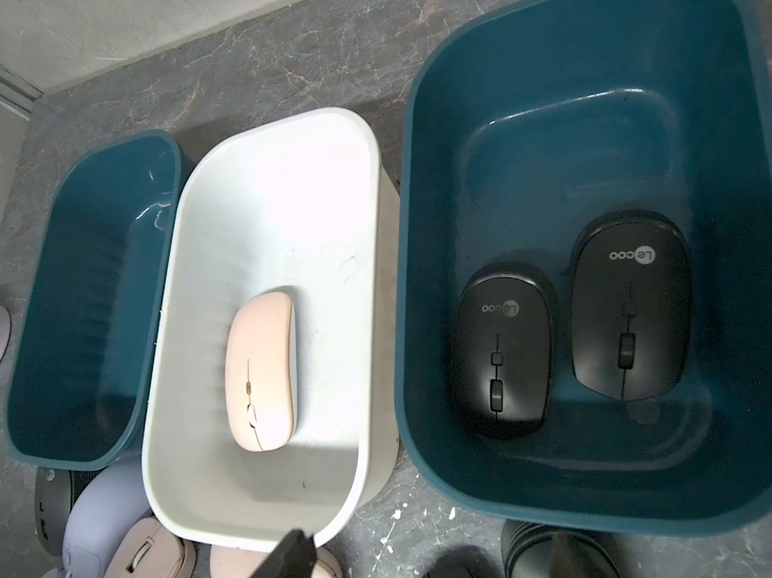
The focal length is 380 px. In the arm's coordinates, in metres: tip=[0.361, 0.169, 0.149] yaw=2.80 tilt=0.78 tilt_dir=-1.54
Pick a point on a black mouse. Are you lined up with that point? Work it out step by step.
Black mouse: pixel (629, 317)
Going straight down, the gripper lands at: (492, 504)
Gap right in the image ≈ 0.066 m
Gap up in the image ≈ 0.081 m
Image right, in the arm's axes = (cos(yaw), sin(yaw)) = (cos(2.80), sin(2.80)) = (-0.942, 0.335)
Image up, in the arm's axes = (-sin(yaw), cos(yaw)) = (-0.335, -0.942)
Move = gap right · image right + gap up · image up = 0.066 · (-0.942, 0.335) + 0.081 · (-0.335, -0.942) = (-0.089, -0.054) m
New position = tip + move = (0.361, 0.169) + (-0.089, -0.054) = (0.272, 0.115) m
Distance to move = √((-0.089)² + (-0.054)²) = 0.104 m
Lined up (within 0.02 m)? 0.104 ≥ 0.02, so no
